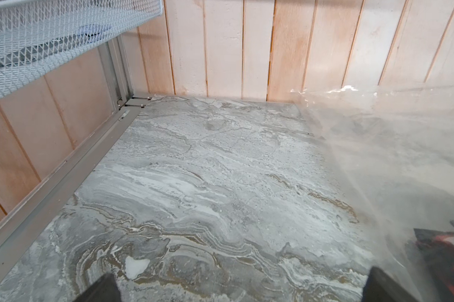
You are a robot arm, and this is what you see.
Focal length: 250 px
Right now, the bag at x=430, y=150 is 360 millimeters from the gripper tips.
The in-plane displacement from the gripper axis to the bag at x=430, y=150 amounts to 260 millimeters right and 81 millimeters down.
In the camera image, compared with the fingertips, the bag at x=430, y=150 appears higher.
